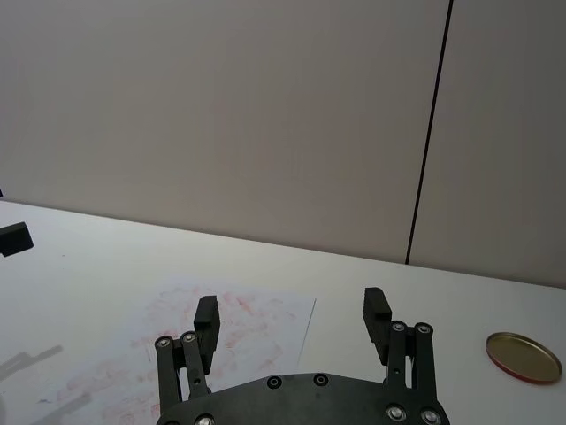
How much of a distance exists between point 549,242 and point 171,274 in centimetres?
54.8

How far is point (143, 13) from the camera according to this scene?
0.54 m

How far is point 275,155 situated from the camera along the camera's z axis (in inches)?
22.25

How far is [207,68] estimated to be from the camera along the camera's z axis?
550 millimetres

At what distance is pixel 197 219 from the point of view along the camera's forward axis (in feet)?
2.08

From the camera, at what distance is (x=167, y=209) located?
64.5 centimetres

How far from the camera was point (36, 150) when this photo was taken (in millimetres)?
676

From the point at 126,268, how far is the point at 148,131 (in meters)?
0.25

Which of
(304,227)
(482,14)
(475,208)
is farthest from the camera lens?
(304,227)

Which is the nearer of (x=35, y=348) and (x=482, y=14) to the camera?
(x=35, y=348)

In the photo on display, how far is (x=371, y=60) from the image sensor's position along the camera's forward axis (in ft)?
1.61

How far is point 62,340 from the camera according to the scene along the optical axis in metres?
0.36

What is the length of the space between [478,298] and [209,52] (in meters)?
0.53

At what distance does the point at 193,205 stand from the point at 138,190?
0.11 m

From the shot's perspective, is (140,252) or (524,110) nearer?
(524,110)

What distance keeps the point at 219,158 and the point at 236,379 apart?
0.37 meters

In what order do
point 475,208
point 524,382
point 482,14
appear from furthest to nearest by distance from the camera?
point 475,208 → point 482,14 → point 524,382

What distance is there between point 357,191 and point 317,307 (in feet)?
0.68

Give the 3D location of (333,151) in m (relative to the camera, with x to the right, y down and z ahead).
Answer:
(0.076, -0.094, 0.541)

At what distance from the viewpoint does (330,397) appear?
94 millimetres

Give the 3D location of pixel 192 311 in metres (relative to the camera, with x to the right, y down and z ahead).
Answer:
(-0.110, 0.118, 0.413)

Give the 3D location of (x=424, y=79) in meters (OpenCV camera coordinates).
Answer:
(0.194, -0.186, 0.482)
